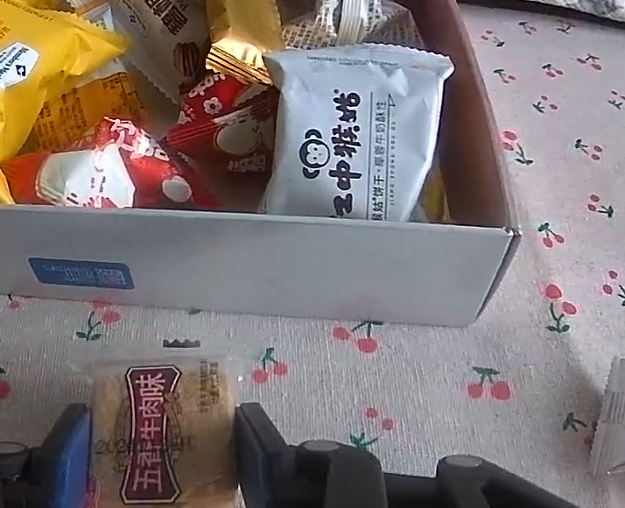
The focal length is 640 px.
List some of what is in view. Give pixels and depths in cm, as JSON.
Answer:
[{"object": "small brown beef-flavour snack square", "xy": [168, 437], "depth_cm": 12.6}, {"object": "open cardboard box", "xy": [133, 271], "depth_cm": 18.5}]

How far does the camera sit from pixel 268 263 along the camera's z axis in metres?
0.182

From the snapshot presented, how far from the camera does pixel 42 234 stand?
17.4 cm

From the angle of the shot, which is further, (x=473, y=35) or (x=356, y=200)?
(x=473, y=35)

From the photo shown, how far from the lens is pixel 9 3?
8.08 inches

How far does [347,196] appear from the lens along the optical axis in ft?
0.626

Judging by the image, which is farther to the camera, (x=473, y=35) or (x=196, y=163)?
(x=473, y=35)

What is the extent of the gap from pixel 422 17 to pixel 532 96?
0.063 meters

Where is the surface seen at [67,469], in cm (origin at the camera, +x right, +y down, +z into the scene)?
(-3.9, 3.6, 9.8)

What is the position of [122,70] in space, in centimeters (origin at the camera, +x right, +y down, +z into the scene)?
(-7.2, -7.2, 23.9)

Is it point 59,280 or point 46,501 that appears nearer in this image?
point 46,501

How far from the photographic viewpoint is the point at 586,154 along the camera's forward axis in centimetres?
26.3

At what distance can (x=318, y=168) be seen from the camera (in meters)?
0.192

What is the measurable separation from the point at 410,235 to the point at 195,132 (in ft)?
0.260

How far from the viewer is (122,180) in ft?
0.640

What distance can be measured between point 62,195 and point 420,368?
0.392ft

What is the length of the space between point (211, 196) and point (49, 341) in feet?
0.238

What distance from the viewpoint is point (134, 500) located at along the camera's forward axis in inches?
4.60
